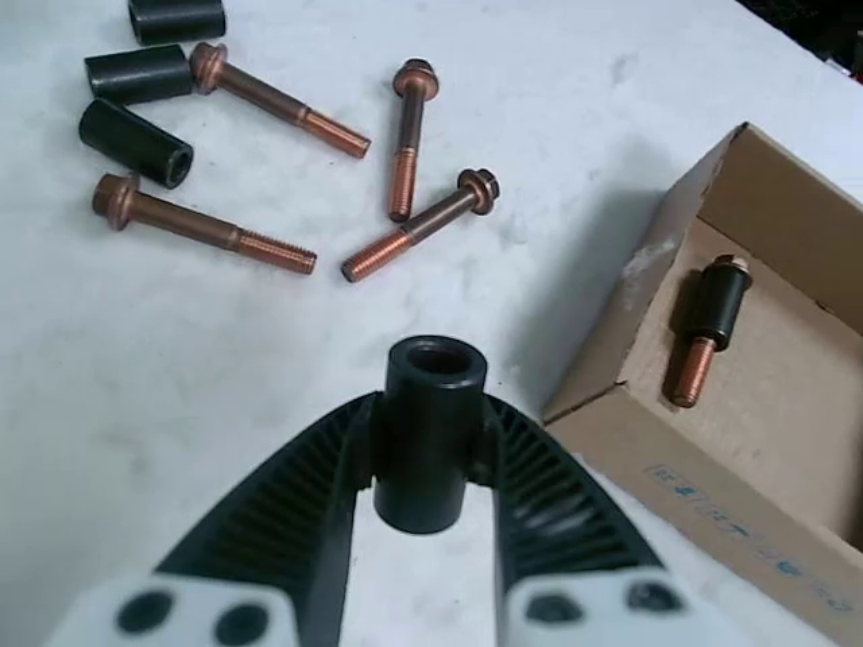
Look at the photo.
Prompt: distance between the upright black sleeve at (x=432, y=403) and the cardboard box at (x=635, y=289)?
A: 9.3 in B: 5.0 in
Response: B

Prompt: How wide is the upright black sleeve, for grasping purposes?
Response: 1.0 in.

Prompt: Quick one: the cardboard box or the upright black sleeve, which is farther out from the camera?
A: the cardboard box B: the upright black sleeve
Response: A

Prompt: Longest side of the upright black sleeve — how long?
A: 0.6 in B: 1.6 in C: 1.0 in
Response: B

